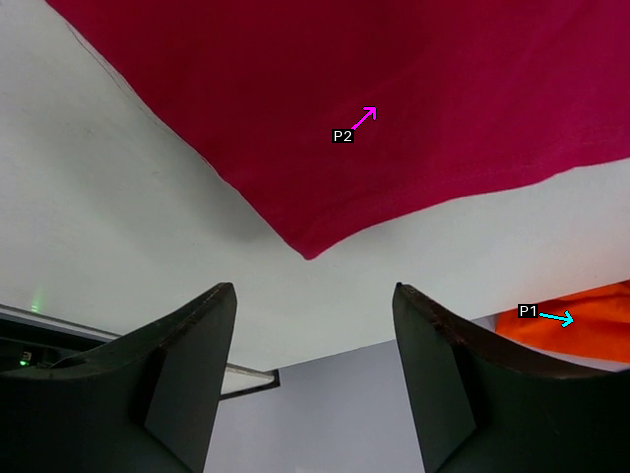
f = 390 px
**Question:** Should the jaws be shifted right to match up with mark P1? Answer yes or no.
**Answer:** yes

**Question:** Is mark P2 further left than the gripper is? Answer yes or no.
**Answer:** no

